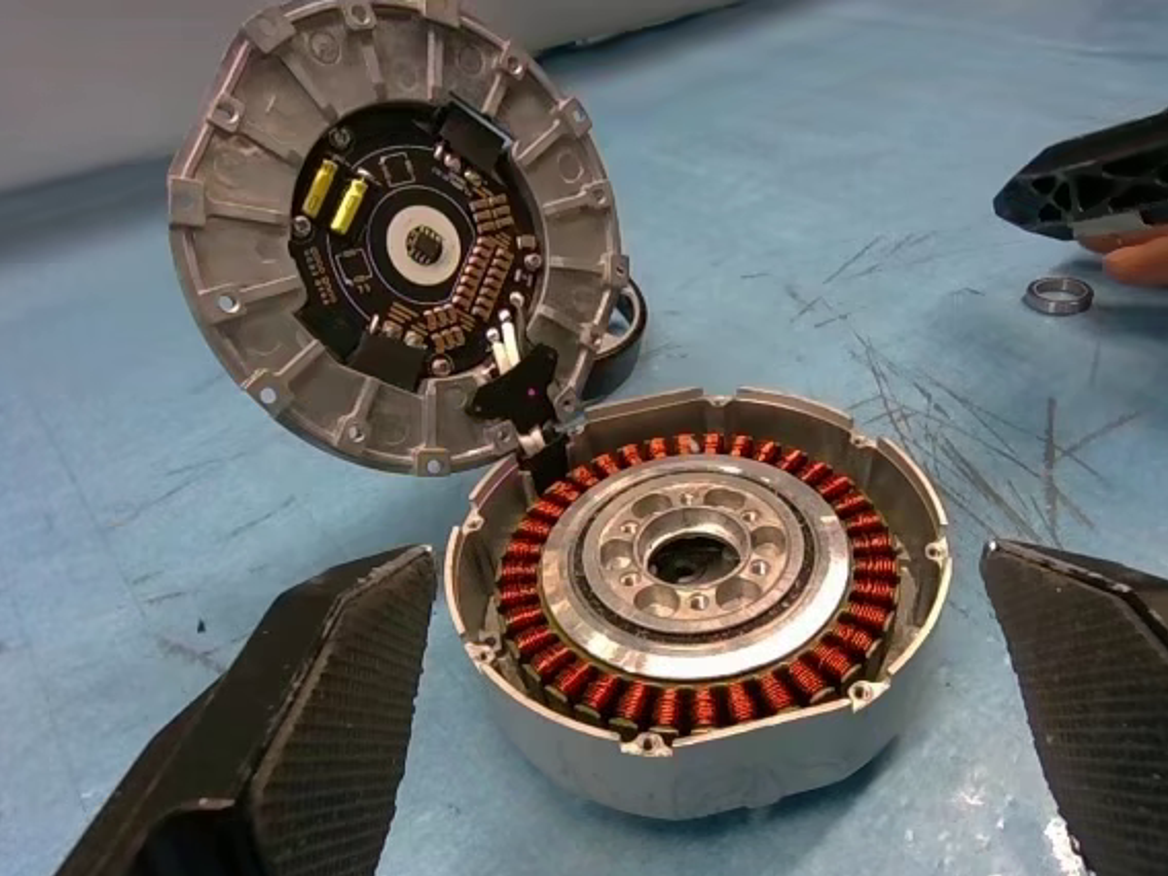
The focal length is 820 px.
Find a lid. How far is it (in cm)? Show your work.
Pixel: (397, 225)
Opposite edges: (197, 128), (605, 332)
Span in the image = √((605 − 197)² + (332 − 128)²) = 456 px
Real span ≈ 8.8 cm
Distance = focal length × real span / span in the image = 820 × 8.8 / 456 = 15.8 cm
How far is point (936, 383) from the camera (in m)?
0.241
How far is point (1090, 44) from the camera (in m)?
0.494
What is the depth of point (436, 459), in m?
0.168
